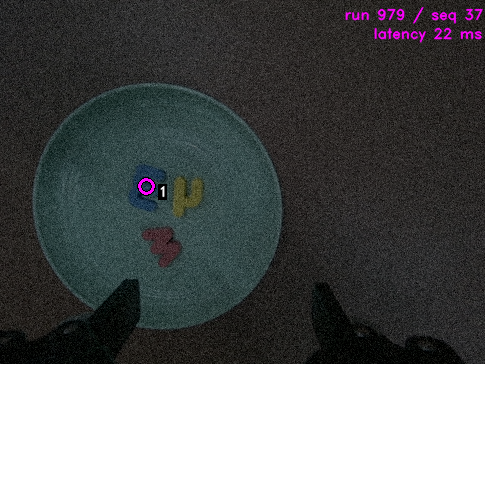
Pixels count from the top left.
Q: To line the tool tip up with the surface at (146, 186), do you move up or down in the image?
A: In this camera frame, the fingers aim at the surface at (146, 186) once they move up.
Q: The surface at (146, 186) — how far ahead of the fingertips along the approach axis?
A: Only counting the approach direction, the surface at (146, 186) is forward of the fingertip plane by 0.088m.
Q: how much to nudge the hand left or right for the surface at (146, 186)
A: I need to move sideways to line up with the surface at (146, 186), and the move is 0.073m left.
